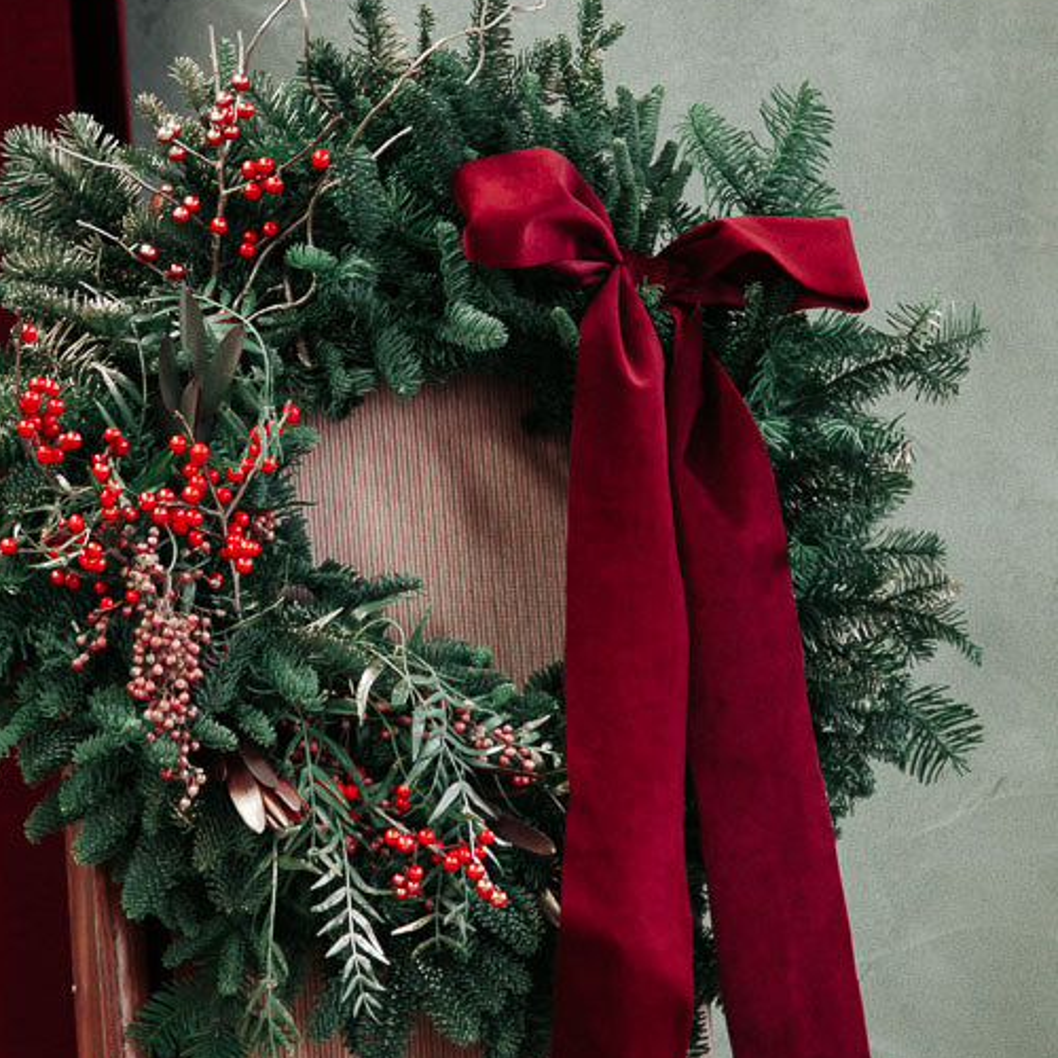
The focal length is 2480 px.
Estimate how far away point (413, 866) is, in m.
1.260
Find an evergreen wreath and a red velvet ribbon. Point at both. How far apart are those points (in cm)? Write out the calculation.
Evergreen wreath: at (295, 657), depth: about 126.7 cm
Red velvet ribbon: at (743, 752), depth: about 134.3 cm
Offset across the image: about 24.5 cm
Depth offset = 134.3 - 126.7 = 7.6 cm
Straight-line distance = sqrt(offset across the image^2 + depth offset^2) = sqrt(24.5^2 + 7.6^2) = 25.7 cm
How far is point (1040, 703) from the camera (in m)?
1.874
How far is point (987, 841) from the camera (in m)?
1.853
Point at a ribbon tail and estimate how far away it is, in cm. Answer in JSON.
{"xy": [788, 898], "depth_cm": 133.1}
